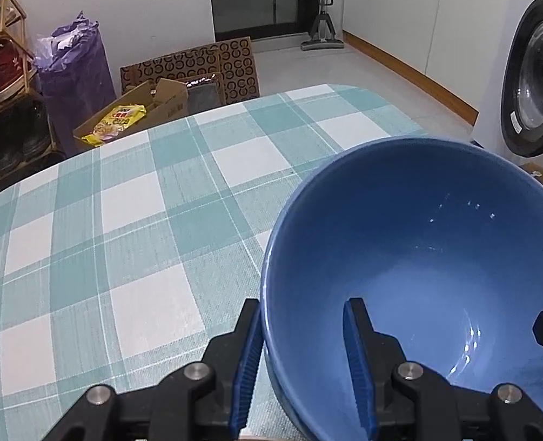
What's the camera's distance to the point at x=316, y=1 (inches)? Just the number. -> 64.6
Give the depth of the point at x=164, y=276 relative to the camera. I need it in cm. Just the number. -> 29.2
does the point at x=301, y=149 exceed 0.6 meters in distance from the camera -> nope
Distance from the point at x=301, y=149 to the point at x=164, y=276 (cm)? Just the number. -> 22.5
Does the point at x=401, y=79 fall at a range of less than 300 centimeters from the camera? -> yep
